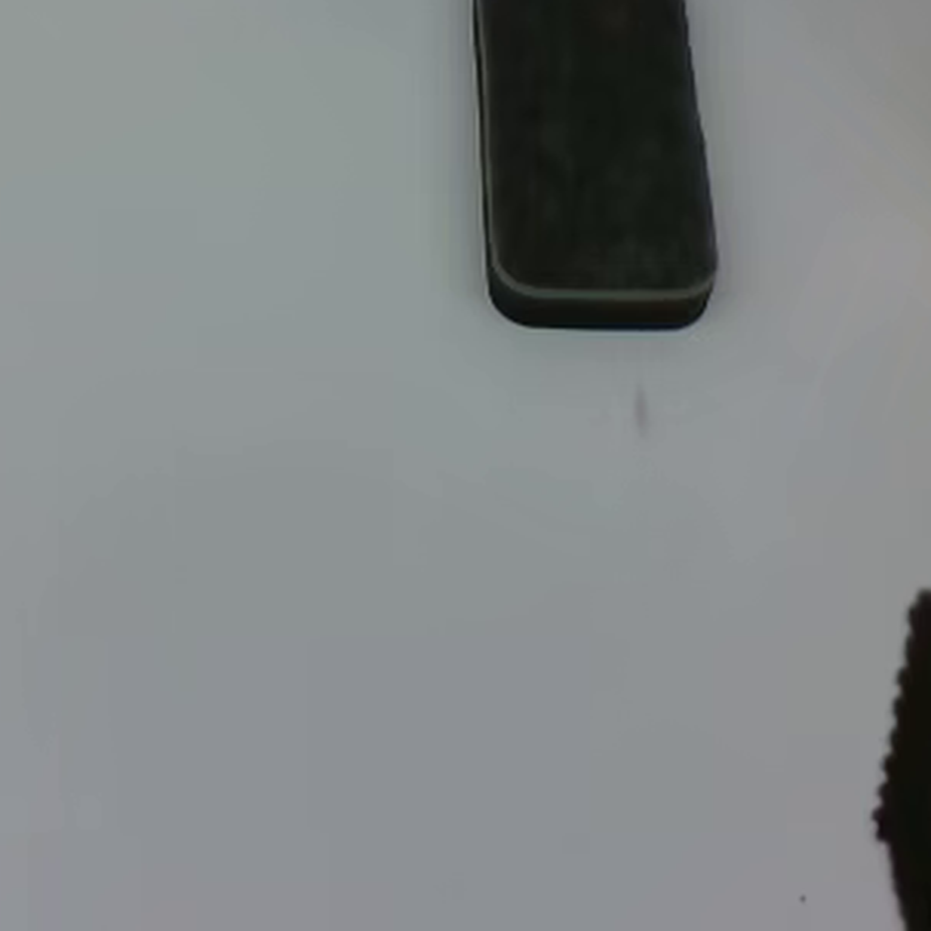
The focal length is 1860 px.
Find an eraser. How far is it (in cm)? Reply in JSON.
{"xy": [597, 167], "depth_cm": 43.1}
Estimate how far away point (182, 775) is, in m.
0.37
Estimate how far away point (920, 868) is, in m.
0.11
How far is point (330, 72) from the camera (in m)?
0.47
